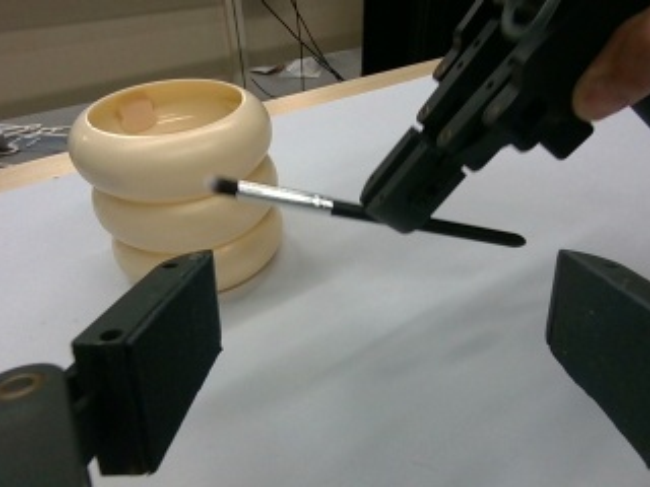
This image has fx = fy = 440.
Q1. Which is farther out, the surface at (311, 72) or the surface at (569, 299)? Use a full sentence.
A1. Given the surface at (311, 72) and the surface at (569, 299), the farther one from the lens is the surface at (311, 72).

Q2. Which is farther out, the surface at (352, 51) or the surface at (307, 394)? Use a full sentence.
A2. Given the surface at (352, 51) and the surface at (307, 394), the farther one from the lens is the surface at (352, 51).

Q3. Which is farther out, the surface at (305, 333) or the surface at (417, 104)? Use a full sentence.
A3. Given the surface at (305, 333) and the surface at (417, 104), the farther one from the lens is the surface at (417, 104).

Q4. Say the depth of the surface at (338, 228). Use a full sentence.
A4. The surface at (338, 228) is at a depth of 31.5 cm.

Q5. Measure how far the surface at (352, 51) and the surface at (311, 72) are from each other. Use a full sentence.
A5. Taking depth into account, the surface at (352, 51) and the surface at (311, 72) are 19.5 cm apart.

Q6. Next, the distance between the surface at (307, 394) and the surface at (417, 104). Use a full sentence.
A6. In the real scene, the surface at (307, 394) and the surface at (417, 104) are separated by 38.7 cm, point to point.

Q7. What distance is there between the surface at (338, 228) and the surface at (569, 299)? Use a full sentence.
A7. The vector from the surface at (338, 228) to the surface at (569, 299) has a length of 22.9 cm.

